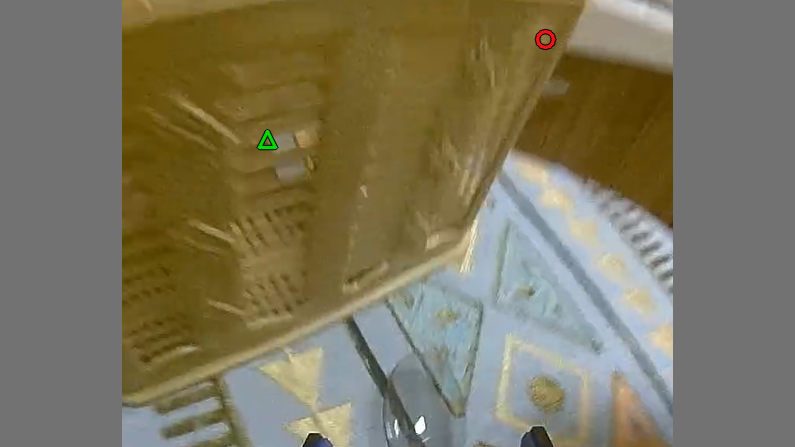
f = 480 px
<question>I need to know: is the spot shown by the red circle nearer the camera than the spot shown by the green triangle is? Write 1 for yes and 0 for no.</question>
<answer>0</answer>
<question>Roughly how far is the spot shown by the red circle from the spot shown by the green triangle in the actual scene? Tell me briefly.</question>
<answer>About 9.1 cm.</answer>
